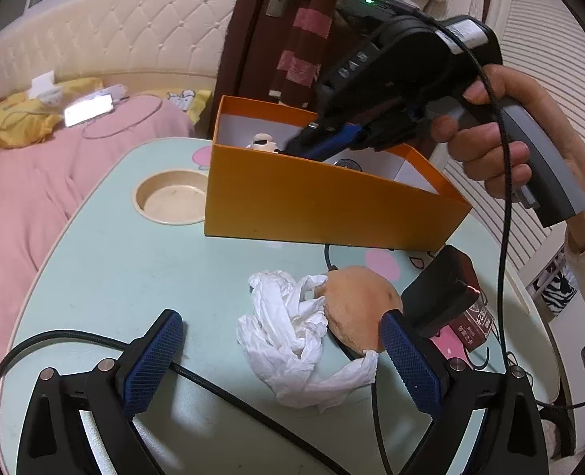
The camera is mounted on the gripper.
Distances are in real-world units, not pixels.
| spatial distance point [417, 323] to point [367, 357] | 6 cm. |
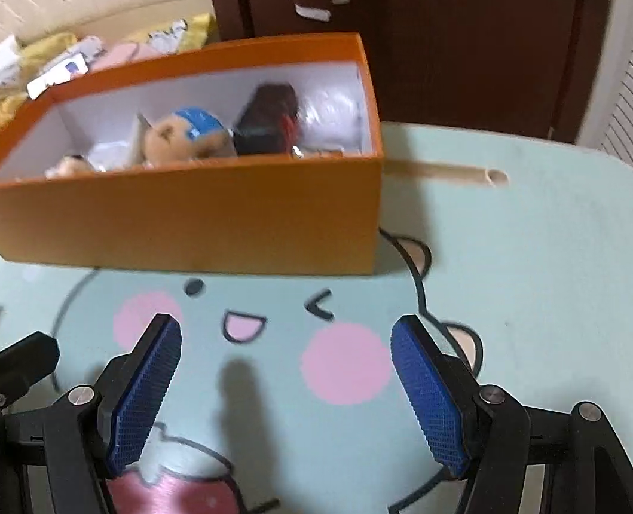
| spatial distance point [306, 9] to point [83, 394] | 62 cm. |
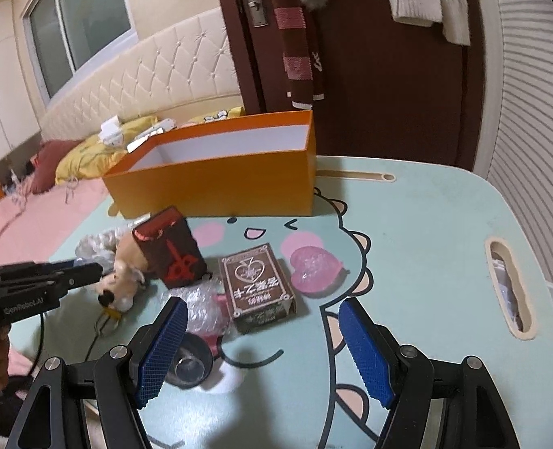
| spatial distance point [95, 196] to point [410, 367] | 83 cm. |
